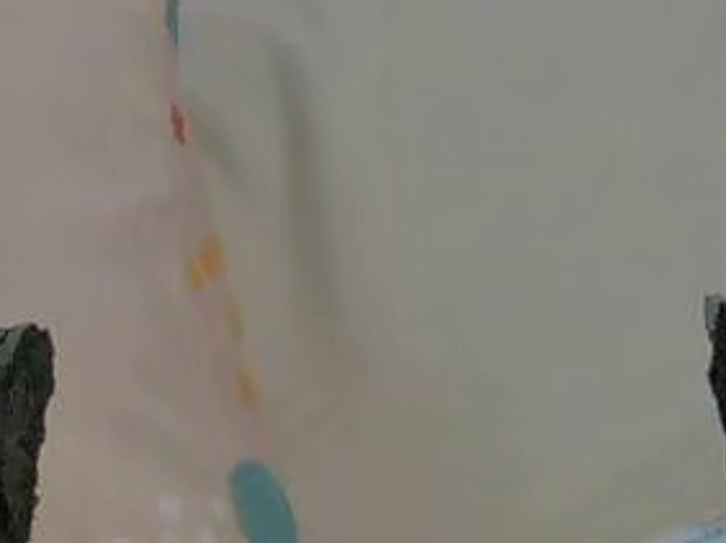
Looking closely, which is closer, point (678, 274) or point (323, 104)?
point (678, 274)

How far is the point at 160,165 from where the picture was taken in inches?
14.40

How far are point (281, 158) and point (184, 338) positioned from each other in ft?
0.666

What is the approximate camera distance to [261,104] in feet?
1.710

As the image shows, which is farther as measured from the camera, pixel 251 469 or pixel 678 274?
pixel 678 274

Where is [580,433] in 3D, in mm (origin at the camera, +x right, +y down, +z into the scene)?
(80, 60, 395)

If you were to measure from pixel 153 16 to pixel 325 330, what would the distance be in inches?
5.84

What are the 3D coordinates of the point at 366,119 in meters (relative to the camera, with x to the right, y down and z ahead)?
(0.002, -0.073, 0.509)

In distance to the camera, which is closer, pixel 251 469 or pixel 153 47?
pixel 251 469

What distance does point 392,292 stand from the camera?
1.453 ft

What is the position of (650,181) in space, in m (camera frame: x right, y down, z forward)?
(0.125, -0.039, 0.468)

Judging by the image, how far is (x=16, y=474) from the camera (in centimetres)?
9.8

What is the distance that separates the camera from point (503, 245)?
0.452m

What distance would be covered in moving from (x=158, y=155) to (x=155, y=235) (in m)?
0.046

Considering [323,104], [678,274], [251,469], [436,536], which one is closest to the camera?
[251,469]

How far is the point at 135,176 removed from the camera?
1.146 ft

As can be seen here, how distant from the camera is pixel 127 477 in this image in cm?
25.5

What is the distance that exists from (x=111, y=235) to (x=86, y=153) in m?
0.038

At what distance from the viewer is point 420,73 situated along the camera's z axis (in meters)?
0.525

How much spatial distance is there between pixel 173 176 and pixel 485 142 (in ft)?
0.575

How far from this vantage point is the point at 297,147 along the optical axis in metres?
0.499

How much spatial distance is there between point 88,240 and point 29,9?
0.421ft

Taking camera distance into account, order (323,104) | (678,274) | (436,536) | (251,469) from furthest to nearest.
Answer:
(323,104) > (678,274) > (436,536) > (251,469)
